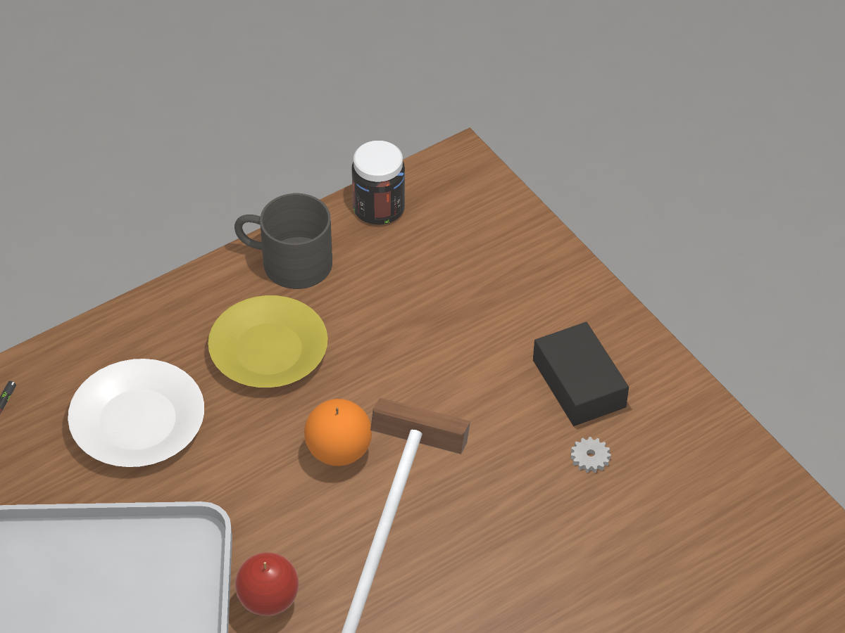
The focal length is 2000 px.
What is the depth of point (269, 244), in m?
2.439
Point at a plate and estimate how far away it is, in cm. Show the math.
Location: (136, 413)
Edge pixels: (68, 412), (203, 412)
Size in the image = 203 - 68 = 135 px
Actual size ≈ 15.8 cm
Depth = focal length × actual size / size in the image = 2000 × 15.8 / 135 = 234.1 cm
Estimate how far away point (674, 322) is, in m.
3.674
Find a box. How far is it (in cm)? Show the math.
Location: (580, 373)
Edge pixels: (555, 332), (606, 414)
Size in the image = √((606 - 555)² + (414 - 332)²) = 97 px
Actual size ≈ 11.7 cm
Depth = focal length × actual size / size in the image = 2000 × 11.7 / 97 = 241.2 cm
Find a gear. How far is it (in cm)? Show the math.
Location: (589, 461)
Edge pixels: (571, 454), (610, 454)
Size in the image = 610 - 571 = 39 px
Actual size ≈ 4.6 cm
Depth = focal length × actual size / size in the image = 2000 × 4.6 / 39 = 235.9 cm
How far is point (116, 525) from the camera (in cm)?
225.3
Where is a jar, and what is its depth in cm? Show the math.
Location: (378, 182)
Edge pixels: (378, 141), (378, 224)
Size in the image = 224 - 141 = 83 px
Actual size ≈ 10.6 cm
Depth = focal length × actual size / size in the image = 2000 × 10.6 / 83 = 255.4 cm
